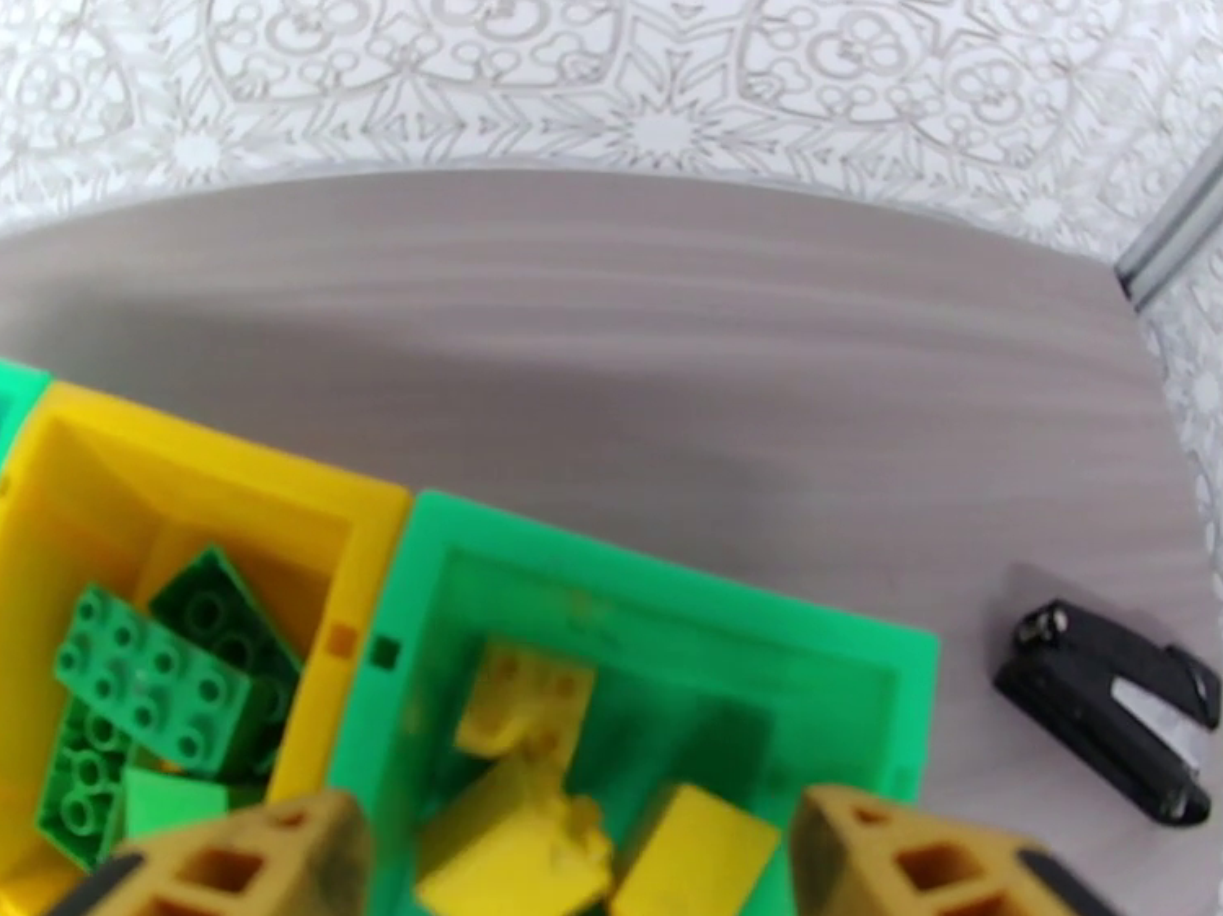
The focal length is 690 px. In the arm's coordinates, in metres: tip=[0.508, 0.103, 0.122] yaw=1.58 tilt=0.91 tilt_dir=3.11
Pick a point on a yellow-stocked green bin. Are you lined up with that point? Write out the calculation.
Yellow-stocked green bin: pixel (853, 660)
Spot straight below the gripper: (579, 812)
Error right in the image: about 0.057 m
Error up in the image: about 0.030 m
Image right, in the arm's axes = (cos(yaw), sin(yaw)) = (cos(1.58), sin(1.58)) = (-0.009, 1.000)
Image up, in the arm's axes = (-sin(yaw), cos(yaw)) = (-1.000, -0.009)
Move = error right * image right + error up * image up = 0.057 * (-0.009, 1.000) + 0.030 * (-1.000, -0.009) = (-0.031, 0.057) m
Target = tip + move = (0.508, 0.103) + (-0.031, 0.057) = (0.477, 0.160) m
Distance to move = sqrt((-0.031)^2 + 0.057^2) = 0.065 m
Lined up (within 0.02 m)? 0.065 >= 0.02, so no
